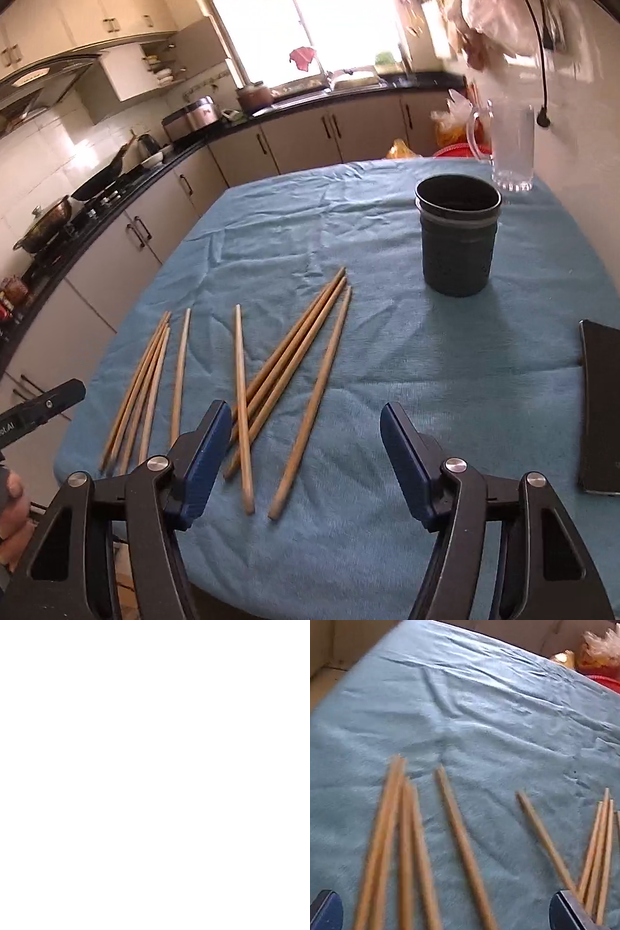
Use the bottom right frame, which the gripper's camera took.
Input: Please tell me the depth of pixel column 514, row 661 as seen from the camera. In centimetres, please. No need to be exact.
Output: 55
Input: Range to pixel column 442, row 822? In centimetres, please. No need to be exact.
Output: 26
Input: Which is farther out, pixel column 607, row 739 or pixel column 345, row 681?
Output: pixel column 607, row 739
Input: What's the z-distance of the blue cloth-covered table near column 500, row 715 from the camera? In centimetres, please. No need to be exact.
Output: 40
Input: Would you say pixel column 425, row 784 is behind pixel column 446, row 711, depth-wise, from the camera's view?
Output: no
Input: From the camera, how far is pixel column 411, row 802? In centimetres, please. No need to be exact.
Output: 26
Input: How far apart, point to point, are pixel column 425, row 784 and the blue cloth-covered table near column 500, row 715? In centimetres, please. No need to be exact.
Output: 17
